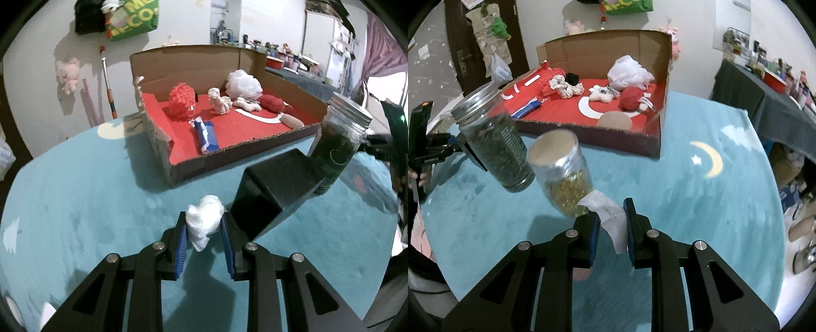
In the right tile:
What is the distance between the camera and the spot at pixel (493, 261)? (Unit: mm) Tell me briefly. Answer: Estimated at 110 millimeters.
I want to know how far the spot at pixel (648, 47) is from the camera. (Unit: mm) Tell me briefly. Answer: Roughly 281 millimeters.
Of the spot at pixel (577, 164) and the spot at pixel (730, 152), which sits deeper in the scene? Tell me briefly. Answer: The spot at pixel (730, 152) is further.
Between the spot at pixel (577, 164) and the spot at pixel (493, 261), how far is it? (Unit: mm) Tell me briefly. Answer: My estimate is 149 millimeters.
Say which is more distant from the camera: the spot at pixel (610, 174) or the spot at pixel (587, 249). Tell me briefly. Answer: The more distant is the spot at pixel (610, 174).
